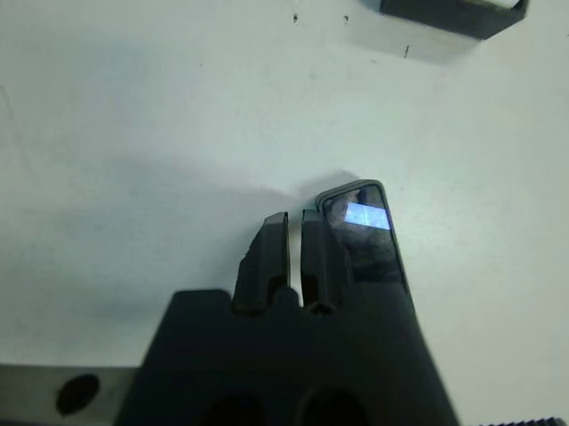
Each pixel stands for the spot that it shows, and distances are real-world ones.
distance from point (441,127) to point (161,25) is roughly 12.4 cm
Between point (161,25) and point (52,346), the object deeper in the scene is point (52,346).
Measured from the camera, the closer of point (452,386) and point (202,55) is point (202,55).
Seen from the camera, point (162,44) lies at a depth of 10.3 cm.
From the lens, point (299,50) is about 10.7 cm away.
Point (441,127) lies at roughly 11.8 cm from the camera.
